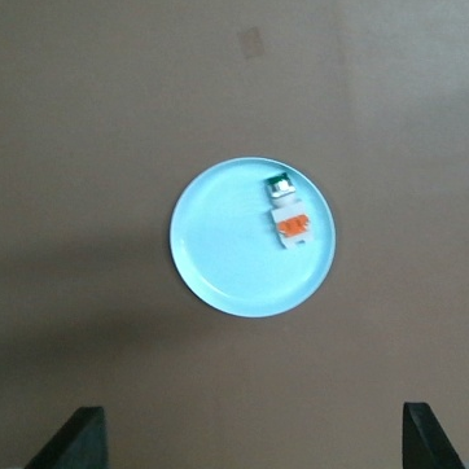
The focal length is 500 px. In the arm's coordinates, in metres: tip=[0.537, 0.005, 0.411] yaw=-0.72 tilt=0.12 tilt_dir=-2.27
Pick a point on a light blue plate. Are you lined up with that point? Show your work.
Light blue plate: pixel (231, 258)
Spot straight below the gripper: (278, 208)
Gap right in the image ≈ -0.056 m
Gap up in the image ≈ -0.061 m
Image right, in the arm's axes = (cos(yaw), sin(yaw)) = (cos(-0.72), sin(-0.72)) = (0.752, -0.659)
Image up, in the arm's axes = (-sin(yaw), cos(yaw)) = (0.659, 0.752)
Move = gap right · image right + gap up · image up = -0.056 · (0.752, -0.659) + (-0.061) · (0.659, 0.752) = (-0.082, -0.009) m
Target = tip + move = (0.537, 0.005) + (-0.082, -0.009) = (0.455, -0.004) m
Distance to move = √((-0.082)² + (-0.009)²) = 0.082 m
Lined up (within 0.02 m)? 0.082 ≥ 0.02, so no
